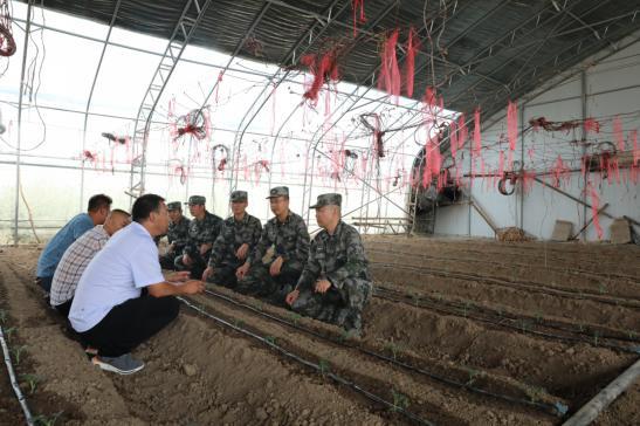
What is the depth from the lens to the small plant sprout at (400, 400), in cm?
225.1
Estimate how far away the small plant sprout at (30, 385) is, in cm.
244.9
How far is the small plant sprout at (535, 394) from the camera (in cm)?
229.9
